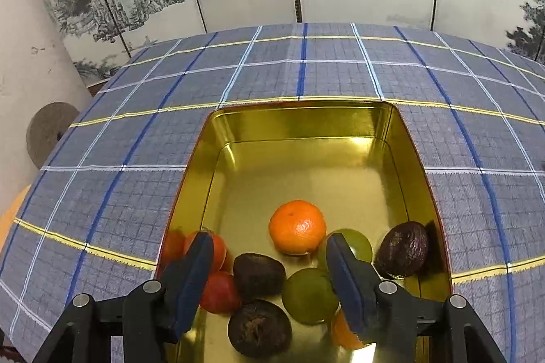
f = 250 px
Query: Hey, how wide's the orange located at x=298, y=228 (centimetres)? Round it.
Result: roughly 4 centimetres
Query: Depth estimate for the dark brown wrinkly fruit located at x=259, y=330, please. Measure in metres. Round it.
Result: roughly 0.13 metres
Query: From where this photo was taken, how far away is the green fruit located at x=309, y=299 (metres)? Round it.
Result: roughly 0.13 metres
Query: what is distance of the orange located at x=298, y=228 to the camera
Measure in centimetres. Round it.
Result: roughly 16 centimetres
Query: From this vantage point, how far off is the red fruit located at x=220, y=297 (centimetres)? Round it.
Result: roughly 15 centimetres
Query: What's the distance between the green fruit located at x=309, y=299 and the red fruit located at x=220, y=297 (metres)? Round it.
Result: roughly 0.06 metres
